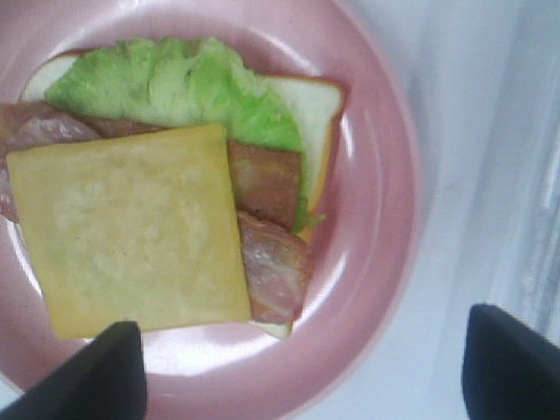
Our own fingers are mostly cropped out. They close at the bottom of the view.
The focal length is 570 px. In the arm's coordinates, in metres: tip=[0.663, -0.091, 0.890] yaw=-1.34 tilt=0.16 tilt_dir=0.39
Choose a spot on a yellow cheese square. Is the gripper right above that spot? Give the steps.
Yellow cheese square: at (128, 220)
Going straight down, the gripper lands at: (306, 248)
Error right in the image ≈ -0.070 m
Error up in the image ≈ 0.009 m
Image right, in the arm's axes = (cos(yaw), sin(yaw)) = (cos(-1.34), sin(-1.34)) = (0.229, -0.973)
Image up, in the arm's axes = (-sin(yaw), cos(yaw)) = (0.973, 0.229)
Move = error right · image right + error up · image up = -0.070 · (0.229, -0.973) + 0.009 · (0.973, 0.229) = (-0.007, 0.070) m
Goal = tip + move = (0.663, -0.091) + (-0.007, 0.070) = (0.656, -0.021) m
Distance to move = √((-0.007)² + 0.070²) = 0.070 m
Lined up (within 0.02 m)? 0.070 ≥ 0.02, so no
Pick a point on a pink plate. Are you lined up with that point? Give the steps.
Pink plate: at (222, 381)
Going straight down, the gripper lands at: (306, 248)
Error right in the image ≈ -0.036 m
Error up in the image ≈ -0.071 m
Image right, in the arm's axes = (cos(yaw), sin(yaw)) = (cos(-1.34), sin(-1.34)) = (0.229, -0.973)
Image up, in the arm's axes = (-sin(yaw), cos(yaw)) = (0.973, 0.229)
Move = error right · image right + error up · image up = -0.036 · (0.229, -0.973) + (-0.071) · (0.973, 0.229) = (-0.077, 0.019) m
Goal = tip + move = (0.663, -0.091) + (-0.077, 0.019) = (0.586, -0.072) m
Distance to move = √((-0.077)² + 0.019²) = 0.079 m
Lined up (within 0.02 m)? 0.079 ≥ 0.02, so no
